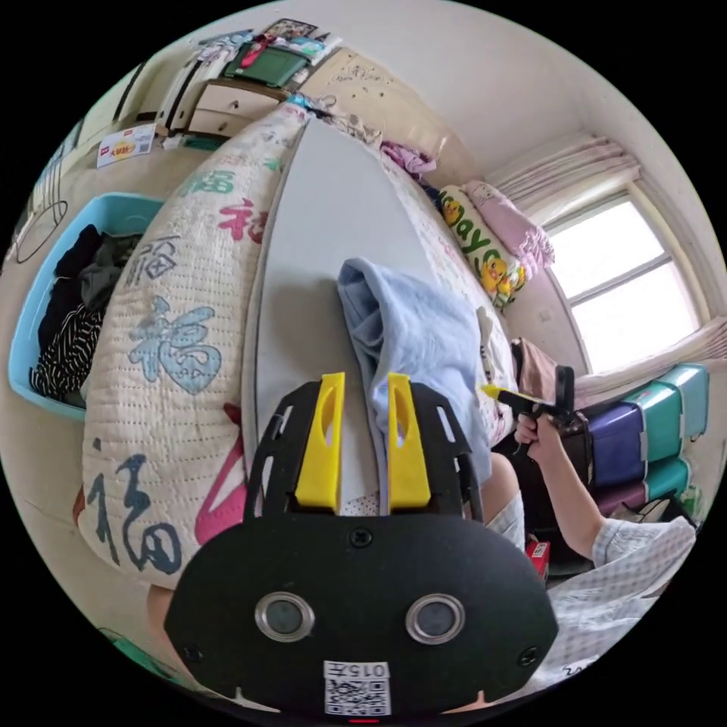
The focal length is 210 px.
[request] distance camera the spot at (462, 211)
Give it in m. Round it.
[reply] ~1.20 m
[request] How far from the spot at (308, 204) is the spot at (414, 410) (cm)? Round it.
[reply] ~39 cm
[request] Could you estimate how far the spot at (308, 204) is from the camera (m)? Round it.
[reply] ~0.30 m
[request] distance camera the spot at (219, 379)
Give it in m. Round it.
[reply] ~0.16 m
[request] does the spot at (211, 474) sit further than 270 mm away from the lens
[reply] No
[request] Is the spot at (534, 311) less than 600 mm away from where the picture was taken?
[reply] No
